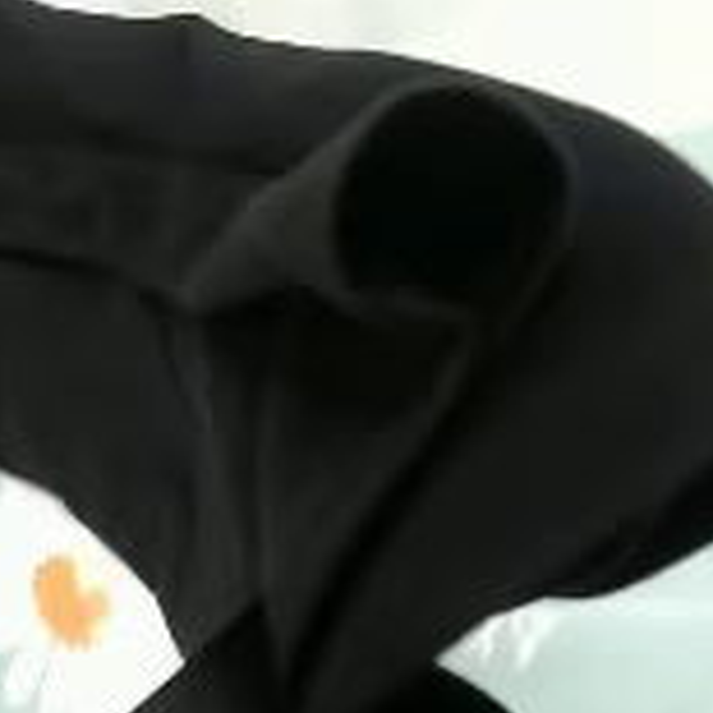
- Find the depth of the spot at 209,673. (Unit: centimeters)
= 14.6
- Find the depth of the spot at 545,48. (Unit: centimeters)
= 30.0
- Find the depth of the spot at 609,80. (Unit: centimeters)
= 29.4
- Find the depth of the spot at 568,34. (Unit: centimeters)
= 29.7
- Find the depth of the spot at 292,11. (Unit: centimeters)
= 33.2
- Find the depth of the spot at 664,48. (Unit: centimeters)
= 28.7
